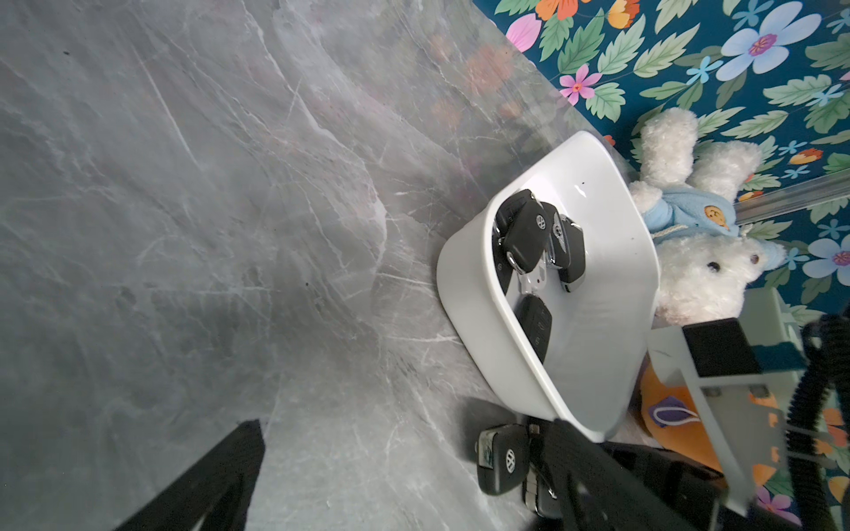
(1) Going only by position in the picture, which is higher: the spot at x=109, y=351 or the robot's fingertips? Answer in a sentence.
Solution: The spot at x=109, y=351 is higher in the picture.
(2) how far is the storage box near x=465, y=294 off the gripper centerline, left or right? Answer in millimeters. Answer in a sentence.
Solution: The lateral move that lines the hand up with the storage box near x=465, y=294 is 34 mm to the right.
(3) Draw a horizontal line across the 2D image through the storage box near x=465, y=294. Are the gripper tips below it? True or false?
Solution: True.
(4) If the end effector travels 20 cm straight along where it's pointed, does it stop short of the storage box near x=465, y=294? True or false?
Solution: False.
